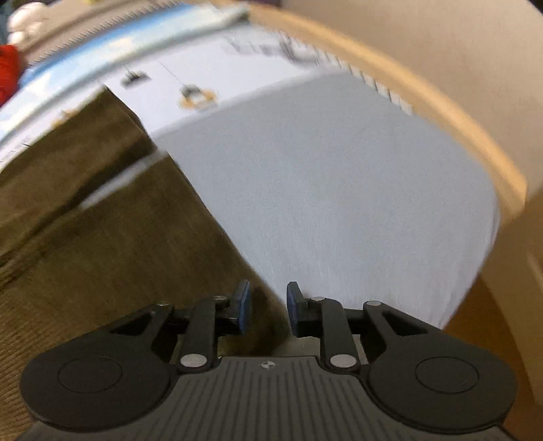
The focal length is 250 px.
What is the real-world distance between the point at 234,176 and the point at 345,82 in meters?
0.25

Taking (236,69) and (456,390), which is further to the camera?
(236,69)

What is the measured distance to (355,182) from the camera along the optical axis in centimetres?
23.9

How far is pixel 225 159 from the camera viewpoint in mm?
259

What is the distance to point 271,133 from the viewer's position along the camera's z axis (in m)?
0.28

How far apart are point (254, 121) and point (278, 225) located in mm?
151

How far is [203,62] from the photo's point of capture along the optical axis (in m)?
0.40

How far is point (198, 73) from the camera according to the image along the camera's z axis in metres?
0.38

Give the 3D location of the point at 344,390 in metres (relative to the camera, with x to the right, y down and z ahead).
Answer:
(0.016, 0.036, 0.047)

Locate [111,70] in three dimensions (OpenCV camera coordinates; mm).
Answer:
(-409, -404, 442)

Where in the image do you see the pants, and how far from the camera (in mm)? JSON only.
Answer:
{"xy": [102, 237], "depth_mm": 200}

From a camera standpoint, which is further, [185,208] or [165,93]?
[165,93]

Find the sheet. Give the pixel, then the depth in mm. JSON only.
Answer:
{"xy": [339, 204], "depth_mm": 228}

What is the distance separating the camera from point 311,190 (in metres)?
0.23

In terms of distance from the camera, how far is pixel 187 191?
22.8 centimetres

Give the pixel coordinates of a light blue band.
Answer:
[102, 51]

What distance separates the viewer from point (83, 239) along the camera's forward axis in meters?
0.20

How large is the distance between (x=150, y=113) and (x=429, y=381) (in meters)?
0.42

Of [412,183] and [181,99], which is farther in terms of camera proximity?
[181,99]

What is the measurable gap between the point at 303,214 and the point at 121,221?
171 millimetres
